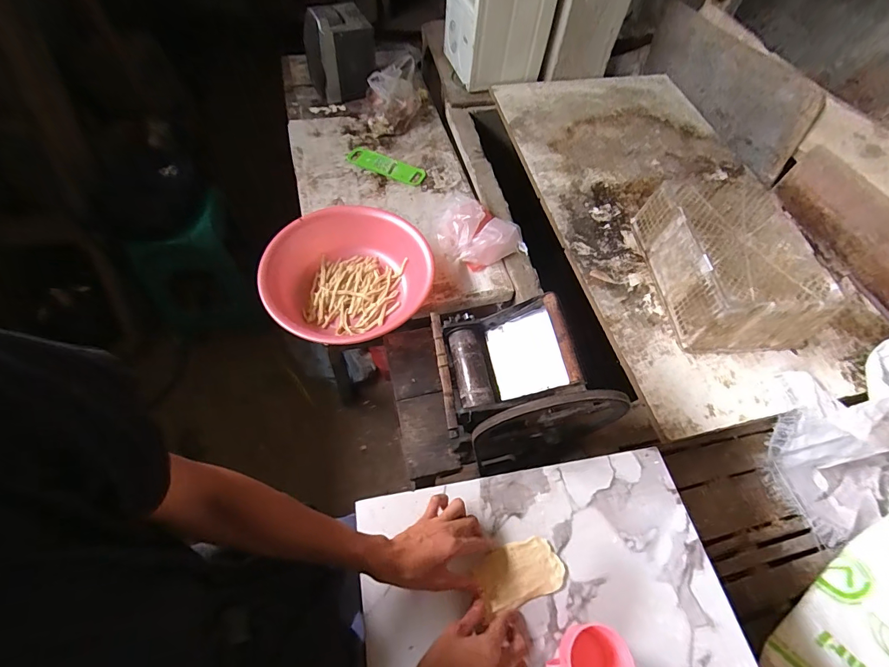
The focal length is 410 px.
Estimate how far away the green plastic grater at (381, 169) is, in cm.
138.2
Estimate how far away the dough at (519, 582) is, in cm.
56.6
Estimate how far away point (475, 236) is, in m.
1.175
